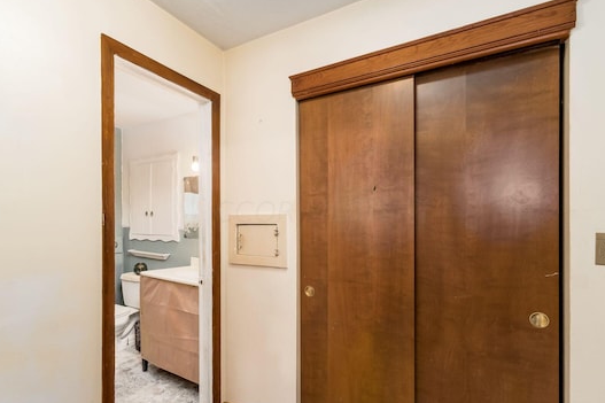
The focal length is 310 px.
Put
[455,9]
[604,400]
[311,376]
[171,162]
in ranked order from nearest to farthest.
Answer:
[604,400]
[455,9]
[311,376]
[171,162]

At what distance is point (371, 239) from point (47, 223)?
139 cm

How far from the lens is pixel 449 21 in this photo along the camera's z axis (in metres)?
1.42

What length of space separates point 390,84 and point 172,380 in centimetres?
267

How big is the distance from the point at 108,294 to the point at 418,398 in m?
1.50

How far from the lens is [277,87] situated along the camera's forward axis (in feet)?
6.03

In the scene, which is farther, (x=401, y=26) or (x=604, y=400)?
(x=401, y=26)

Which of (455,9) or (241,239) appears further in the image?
(241,239)

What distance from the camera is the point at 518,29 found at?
127 cm

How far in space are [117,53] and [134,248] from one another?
2856 mm

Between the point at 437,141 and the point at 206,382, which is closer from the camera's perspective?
the point at 437,141

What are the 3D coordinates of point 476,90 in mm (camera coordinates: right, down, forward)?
(750, -480, 1387)

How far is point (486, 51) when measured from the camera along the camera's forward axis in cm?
133

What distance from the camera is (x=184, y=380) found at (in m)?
2.44

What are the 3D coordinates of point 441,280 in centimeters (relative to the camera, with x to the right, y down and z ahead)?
(63, 36, 143)

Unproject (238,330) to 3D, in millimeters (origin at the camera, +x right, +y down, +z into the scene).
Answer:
(-418, 825, 1928)

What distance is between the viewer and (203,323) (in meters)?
1.91

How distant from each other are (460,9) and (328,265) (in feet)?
4.35

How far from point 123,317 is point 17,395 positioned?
85.8 inches

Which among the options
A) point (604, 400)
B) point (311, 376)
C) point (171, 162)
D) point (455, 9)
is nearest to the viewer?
point (604, 400)

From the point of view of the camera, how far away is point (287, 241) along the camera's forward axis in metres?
1.77

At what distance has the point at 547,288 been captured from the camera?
1245mm

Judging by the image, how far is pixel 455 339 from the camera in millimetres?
1395
